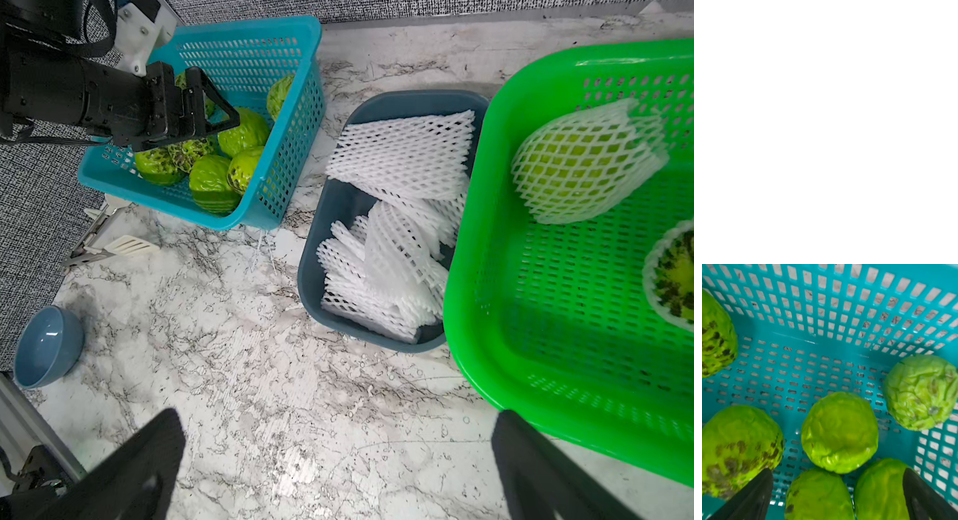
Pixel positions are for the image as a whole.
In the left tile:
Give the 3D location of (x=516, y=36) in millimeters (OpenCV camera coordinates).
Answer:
(212, -261, 393)

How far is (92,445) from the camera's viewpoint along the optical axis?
45.4cm

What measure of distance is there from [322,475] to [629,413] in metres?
0.269

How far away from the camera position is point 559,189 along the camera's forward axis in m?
0.256

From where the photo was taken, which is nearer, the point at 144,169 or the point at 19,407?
the point at 144,169

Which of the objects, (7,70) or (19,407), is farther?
(19,407)

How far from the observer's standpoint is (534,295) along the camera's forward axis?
30.3 centimetres

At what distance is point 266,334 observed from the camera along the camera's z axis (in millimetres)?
405

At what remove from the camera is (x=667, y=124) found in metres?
0.256

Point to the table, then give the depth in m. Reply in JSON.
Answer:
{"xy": [293, 393], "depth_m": 0.370}

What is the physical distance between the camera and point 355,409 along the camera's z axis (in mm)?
340

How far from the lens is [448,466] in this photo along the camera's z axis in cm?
29.7

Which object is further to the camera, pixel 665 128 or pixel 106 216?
pixel 106 216

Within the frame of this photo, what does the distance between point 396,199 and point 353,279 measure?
0.084 m

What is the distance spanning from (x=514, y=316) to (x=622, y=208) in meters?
0.133

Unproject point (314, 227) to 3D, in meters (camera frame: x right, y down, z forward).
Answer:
(-0.036, -0.032, 0.338)

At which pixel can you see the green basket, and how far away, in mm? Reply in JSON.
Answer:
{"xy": [464, 291], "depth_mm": 238}

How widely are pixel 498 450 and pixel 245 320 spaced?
0.373m

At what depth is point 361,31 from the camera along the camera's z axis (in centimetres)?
49.3
